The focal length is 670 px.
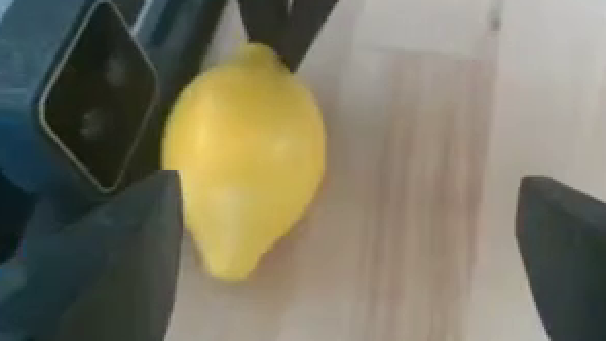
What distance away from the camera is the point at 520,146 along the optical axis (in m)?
0.185

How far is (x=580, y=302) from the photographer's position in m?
0.091

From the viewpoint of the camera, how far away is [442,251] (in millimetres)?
172

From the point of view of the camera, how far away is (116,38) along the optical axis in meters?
0.174

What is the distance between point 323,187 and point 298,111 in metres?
0.025

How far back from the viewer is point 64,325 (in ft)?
0.215

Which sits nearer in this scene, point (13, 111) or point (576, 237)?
point (576, 237)

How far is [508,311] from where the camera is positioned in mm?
163

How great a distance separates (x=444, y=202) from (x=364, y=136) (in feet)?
0.098

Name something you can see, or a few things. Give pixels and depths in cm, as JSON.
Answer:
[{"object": "yellow lemon", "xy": [243, 161], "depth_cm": 16.1}]

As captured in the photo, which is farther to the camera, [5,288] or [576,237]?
[576,237]

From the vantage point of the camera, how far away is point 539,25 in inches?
8.10

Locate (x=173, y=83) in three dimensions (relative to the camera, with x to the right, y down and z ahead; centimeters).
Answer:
(-4.0, -2.7, 20.4)

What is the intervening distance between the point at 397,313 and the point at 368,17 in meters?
0.097

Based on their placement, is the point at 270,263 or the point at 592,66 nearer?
the point at 270,263

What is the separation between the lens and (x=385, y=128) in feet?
0.633

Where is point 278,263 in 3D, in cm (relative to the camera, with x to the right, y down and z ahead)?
(-0.6, 2.4, 17.6)

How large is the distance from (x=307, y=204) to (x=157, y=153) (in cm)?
5.2
